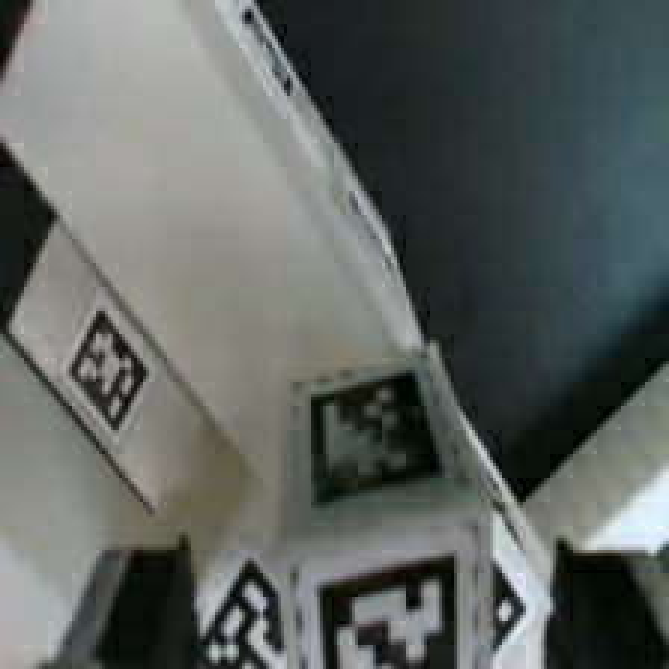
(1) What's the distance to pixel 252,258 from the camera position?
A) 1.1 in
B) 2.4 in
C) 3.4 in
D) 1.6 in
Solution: C
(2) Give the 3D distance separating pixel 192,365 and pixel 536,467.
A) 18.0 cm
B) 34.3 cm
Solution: A
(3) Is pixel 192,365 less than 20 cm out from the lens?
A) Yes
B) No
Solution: A
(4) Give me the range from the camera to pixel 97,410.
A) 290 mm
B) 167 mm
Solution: B
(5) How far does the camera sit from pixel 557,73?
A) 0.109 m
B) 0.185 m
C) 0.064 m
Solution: B
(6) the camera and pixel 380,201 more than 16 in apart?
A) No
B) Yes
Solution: A
